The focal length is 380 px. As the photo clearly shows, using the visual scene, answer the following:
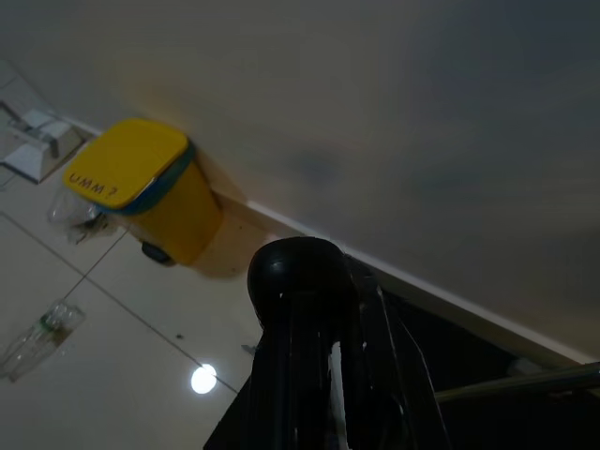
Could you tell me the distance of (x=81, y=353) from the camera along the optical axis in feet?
2.71

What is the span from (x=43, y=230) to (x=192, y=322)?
0.53m

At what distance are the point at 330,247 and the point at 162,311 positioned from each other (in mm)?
842

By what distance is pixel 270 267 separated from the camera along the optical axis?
9.3cm

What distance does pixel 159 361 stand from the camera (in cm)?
80.4

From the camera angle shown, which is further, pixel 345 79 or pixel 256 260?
pixel 345 79

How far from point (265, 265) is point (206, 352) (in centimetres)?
77.5

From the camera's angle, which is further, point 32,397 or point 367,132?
point 32,397

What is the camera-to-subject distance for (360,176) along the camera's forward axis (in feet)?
1.75

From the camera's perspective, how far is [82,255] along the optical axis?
3.124ft

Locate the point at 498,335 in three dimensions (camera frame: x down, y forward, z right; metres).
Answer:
(0.189, 0.645, 0.334)

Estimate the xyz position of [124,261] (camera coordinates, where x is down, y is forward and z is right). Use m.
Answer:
(0.089, 0.931, -0.440)

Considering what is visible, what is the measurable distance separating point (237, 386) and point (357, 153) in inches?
21.04

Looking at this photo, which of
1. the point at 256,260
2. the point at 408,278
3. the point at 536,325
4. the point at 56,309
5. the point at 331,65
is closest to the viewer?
the point at 256,260

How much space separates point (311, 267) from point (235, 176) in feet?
2.40

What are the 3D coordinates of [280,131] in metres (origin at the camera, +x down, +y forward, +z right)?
(-0.136, 0.553, -0.032)

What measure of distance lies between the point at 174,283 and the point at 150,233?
0.487 ft

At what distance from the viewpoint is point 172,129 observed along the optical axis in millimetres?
770

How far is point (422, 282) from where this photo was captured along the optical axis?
684 mm

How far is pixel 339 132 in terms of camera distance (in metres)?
0.48

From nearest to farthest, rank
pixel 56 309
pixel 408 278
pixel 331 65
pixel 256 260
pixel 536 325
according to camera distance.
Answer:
1. pixel 256 260
2. pixel 331 65
3. pixel 536 325
4. pixel 408 278
5. pixel 56 309

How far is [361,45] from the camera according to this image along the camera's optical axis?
366mm

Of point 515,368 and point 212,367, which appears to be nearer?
point 515,368
